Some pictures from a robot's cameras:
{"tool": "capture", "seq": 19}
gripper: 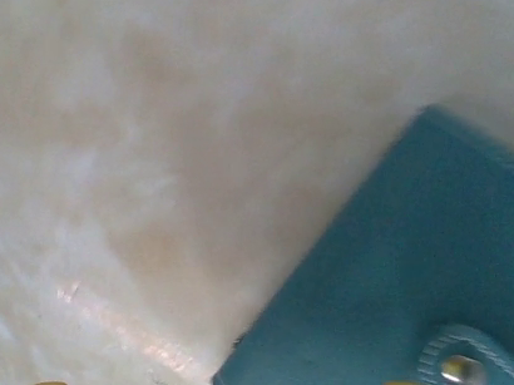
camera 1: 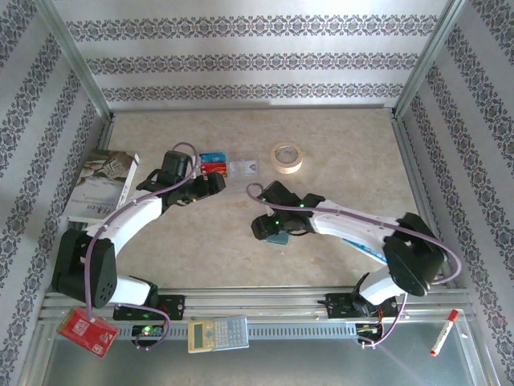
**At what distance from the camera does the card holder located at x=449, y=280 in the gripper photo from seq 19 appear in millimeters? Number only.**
135

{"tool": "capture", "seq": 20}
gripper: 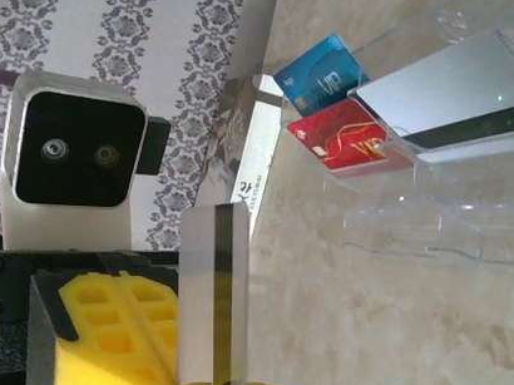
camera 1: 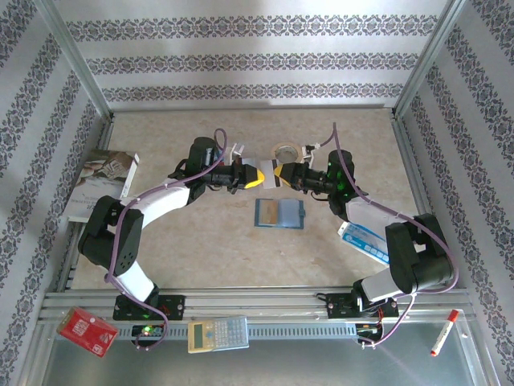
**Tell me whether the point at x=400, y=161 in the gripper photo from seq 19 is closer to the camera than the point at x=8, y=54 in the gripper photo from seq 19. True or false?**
true

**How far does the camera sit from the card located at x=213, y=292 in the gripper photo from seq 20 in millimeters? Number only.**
88

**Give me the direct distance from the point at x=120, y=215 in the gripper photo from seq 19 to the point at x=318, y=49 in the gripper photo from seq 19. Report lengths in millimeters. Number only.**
85

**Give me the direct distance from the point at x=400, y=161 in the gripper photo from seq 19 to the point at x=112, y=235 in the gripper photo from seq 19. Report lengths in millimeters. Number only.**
98

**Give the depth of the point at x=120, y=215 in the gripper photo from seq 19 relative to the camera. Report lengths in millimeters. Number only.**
170

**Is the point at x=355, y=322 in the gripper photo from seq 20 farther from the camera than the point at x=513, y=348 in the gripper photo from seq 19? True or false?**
true

